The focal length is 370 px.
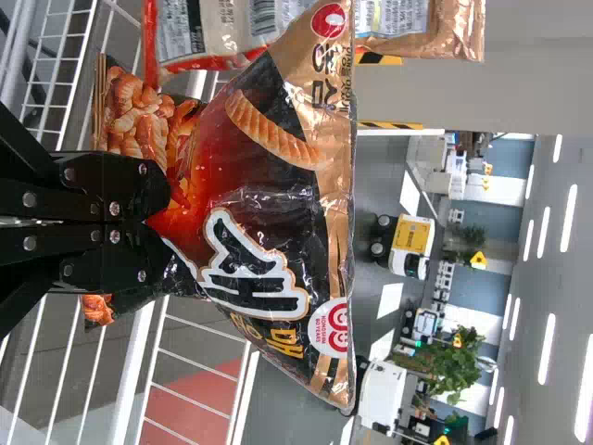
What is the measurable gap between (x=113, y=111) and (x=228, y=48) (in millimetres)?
76

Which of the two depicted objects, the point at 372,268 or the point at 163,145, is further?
the point at 372,268

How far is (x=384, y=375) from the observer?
4244 millimetres

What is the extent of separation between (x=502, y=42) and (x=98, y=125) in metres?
1.354

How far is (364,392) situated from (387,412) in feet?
1.061

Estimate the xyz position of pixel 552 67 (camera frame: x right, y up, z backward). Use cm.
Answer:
(84.2, 51.3, -120.8)

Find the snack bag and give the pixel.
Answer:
(255, 199)

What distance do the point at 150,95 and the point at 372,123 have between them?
1978 mm

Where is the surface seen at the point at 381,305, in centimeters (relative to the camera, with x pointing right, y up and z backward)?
(119.1, -126.1, -539.7)

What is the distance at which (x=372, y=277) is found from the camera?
4.790m

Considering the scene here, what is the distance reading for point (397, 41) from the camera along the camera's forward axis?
205 millimetres

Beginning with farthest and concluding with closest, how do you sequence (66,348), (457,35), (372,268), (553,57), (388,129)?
(372,268) → (388,129) → (553,57) → (66,348) → (457,35)

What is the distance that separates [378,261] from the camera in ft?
15.173

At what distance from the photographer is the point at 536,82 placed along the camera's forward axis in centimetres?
129.2

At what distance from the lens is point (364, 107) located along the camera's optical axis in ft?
6.213

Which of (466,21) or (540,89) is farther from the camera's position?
(540,89)

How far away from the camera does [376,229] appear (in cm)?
453.9

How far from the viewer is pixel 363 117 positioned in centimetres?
201.2
